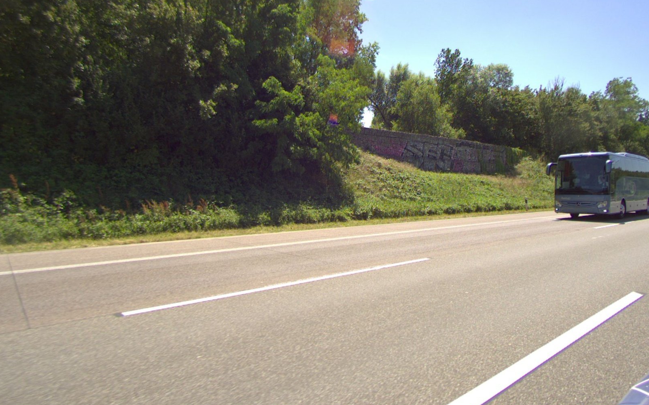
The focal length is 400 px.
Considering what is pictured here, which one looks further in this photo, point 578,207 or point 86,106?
point 578,207

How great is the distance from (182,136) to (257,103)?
155 inches

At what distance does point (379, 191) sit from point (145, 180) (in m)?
13.3

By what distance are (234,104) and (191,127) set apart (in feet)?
7.30

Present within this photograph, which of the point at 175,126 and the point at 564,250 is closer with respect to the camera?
the point at 564,250

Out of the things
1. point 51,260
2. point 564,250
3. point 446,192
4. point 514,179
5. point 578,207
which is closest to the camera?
point 51,260

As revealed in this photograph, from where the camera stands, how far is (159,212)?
1422 centimetres

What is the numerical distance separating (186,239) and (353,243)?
4.94 meters

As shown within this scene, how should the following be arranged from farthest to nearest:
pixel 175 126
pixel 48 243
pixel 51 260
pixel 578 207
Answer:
pixel 578 207 > pixel 175 126 > pixel 48 243 > pixel 51 260

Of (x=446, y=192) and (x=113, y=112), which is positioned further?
(x=446, y=192)

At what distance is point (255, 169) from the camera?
2017 centimetres

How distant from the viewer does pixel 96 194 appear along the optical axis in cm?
1387

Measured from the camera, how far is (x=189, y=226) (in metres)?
14.3

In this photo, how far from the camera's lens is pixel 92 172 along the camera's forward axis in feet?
48.9

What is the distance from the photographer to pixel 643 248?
1014 centimetres

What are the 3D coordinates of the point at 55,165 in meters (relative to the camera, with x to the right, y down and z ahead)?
(-9.75, -1.29, 14.43)

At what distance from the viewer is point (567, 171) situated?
22502 millimetres

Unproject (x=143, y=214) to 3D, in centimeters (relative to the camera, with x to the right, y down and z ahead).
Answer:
(-617, 38, 1368)

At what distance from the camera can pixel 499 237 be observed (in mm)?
12431

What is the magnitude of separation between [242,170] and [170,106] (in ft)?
13.9

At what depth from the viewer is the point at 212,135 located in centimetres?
1781

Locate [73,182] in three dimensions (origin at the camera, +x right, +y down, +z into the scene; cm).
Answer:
(-910, -69, 1445)

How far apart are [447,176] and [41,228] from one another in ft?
89.6
